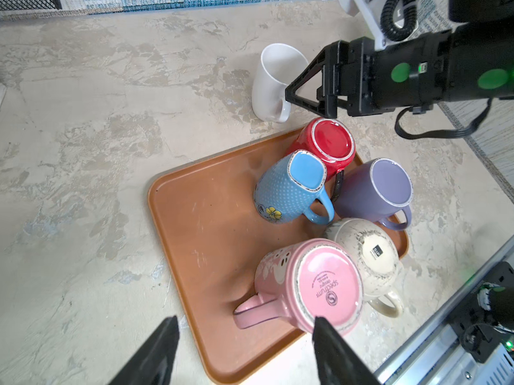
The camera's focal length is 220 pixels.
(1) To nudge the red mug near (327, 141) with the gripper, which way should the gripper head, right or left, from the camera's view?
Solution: right
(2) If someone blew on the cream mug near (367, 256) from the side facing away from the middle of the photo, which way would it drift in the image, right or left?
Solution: left
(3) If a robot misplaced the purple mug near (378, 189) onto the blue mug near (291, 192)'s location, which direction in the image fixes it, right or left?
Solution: right
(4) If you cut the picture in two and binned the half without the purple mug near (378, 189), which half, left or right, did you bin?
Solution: left
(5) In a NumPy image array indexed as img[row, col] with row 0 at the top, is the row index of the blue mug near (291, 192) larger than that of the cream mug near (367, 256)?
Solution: no
